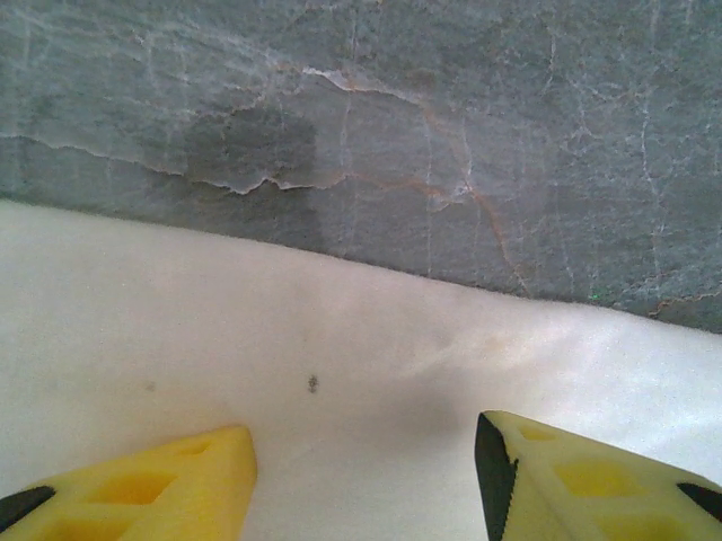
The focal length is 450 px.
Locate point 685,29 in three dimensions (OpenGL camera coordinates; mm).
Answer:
(75, 55, -100)

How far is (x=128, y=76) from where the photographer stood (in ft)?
0.243

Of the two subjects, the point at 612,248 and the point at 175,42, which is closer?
the point at 175,42

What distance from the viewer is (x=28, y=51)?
7.0 cm

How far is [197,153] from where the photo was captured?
0.079m

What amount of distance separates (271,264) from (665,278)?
0.100m

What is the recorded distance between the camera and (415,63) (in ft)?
0.282

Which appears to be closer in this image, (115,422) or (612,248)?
(115,422)

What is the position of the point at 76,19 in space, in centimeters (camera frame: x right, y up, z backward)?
(-4.5, 4.1, -7.1)

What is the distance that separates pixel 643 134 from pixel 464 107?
4.7 centimetres

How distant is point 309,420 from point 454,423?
3.5 centimetres

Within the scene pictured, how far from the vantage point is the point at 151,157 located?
7.7 cm

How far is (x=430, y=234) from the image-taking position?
3.71 inches

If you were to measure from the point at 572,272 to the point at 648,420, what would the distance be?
0.163ft

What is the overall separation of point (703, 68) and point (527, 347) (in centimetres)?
7.8

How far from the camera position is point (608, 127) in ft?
0.329

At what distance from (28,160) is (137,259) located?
0.023m

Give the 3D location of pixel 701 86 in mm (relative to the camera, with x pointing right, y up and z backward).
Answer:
(82, 44, -104)

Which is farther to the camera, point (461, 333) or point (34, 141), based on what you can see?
point (461, 333)

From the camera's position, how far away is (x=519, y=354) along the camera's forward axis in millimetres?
105

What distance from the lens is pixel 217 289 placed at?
3.32 inches
